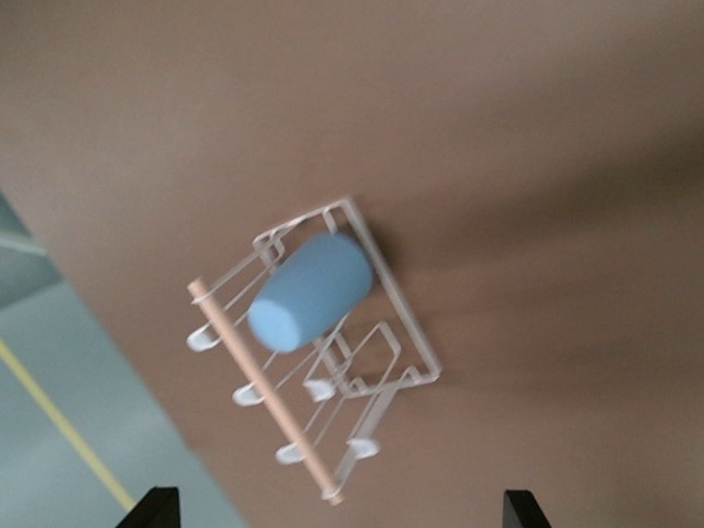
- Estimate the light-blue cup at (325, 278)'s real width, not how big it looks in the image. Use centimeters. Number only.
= 7.2
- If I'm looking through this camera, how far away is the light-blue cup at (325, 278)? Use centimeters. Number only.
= 50.0
